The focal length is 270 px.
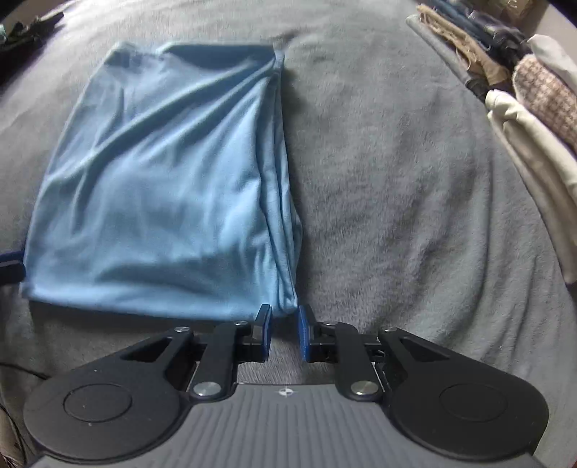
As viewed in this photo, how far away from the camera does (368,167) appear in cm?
23.5

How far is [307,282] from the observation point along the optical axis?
0.20m

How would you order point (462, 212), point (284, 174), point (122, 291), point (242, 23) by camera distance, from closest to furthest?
point (122, 291) → point (284, 174) → point (462, 212) → point (242, 23)

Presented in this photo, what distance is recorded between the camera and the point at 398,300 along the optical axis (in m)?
0.21

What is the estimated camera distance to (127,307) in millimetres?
170

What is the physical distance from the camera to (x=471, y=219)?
24.0cm

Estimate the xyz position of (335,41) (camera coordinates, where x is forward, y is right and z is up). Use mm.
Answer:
(294, 67, 294)

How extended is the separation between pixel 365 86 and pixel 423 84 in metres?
0.11

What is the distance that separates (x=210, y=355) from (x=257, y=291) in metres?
0.11

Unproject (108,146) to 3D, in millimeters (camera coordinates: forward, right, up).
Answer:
(197, -167, 95)

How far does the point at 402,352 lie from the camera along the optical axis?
0.235ft

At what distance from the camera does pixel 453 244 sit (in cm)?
22.9

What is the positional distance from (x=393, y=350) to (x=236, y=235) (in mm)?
135

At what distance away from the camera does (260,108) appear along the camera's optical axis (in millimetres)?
218

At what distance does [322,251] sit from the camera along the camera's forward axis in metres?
0.21

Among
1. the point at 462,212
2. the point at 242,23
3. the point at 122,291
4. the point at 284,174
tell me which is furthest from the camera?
the point at 242,23

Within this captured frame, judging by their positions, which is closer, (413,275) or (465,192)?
(413,275)

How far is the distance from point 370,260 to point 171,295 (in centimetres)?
15.7

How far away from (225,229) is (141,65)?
0.25 m

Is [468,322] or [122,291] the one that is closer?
[122,291]

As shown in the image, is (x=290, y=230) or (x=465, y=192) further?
(x=465, y=192)

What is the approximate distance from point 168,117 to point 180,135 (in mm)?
26

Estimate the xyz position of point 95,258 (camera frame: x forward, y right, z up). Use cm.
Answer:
(17.3, -15.2, -0.8)
